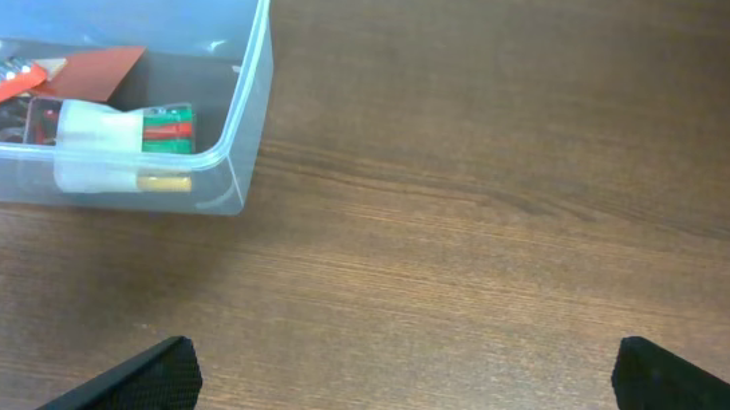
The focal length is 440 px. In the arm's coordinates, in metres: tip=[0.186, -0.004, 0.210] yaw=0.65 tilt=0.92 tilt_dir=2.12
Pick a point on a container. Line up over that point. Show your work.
Container: pixel (184, 7)
Where the gripper would land: (359, 406)
Error right in the picture ≈ -0.166 m
Error up in the picture ≈ 0.297 m
Picture right, in the arm's axes = (cos(yaw), sin(yaw)) = (cos(0.65), sin(0.65)) = (0.796, 0.605)
Picture up, in the arm's axes = (-sin(yaw), cos(yaw)) = (-0.605, 0.796)
Move = error right × picture right + error up × picture up = -0.166 × (0.796, 0.605) + 0.297 × (-0.605, 0.796) = (-0.312, 0.136) m
Goal = tip + move = (0.186, -0.004) + (-0.312, 0.136) = (-0.126, 0.132) m
Distance to move = √((-0.312)² + 0.136²) = 0.340 m
Already lined up (within 0.02 m)? 0.340 ≥ 0.02, so no
